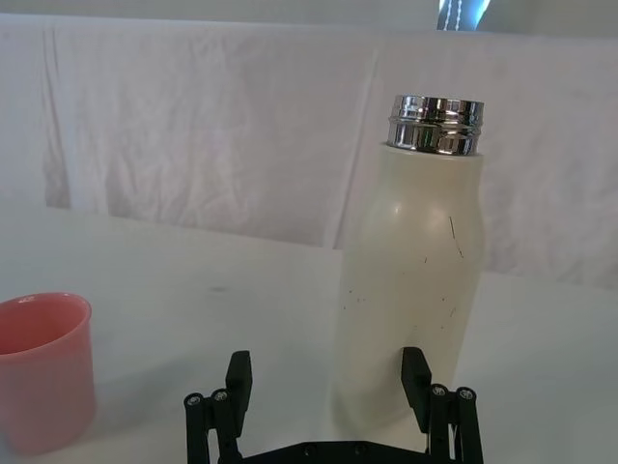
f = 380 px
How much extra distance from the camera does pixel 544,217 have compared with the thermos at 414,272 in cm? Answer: 39cm.
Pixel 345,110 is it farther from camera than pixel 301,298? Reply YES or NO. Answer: YES.
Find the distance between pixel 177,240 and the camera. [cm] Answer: 57cm.
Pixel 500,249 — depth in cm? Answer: 58cm.
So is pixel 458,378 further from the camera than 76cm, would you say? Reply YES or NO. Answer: NO.
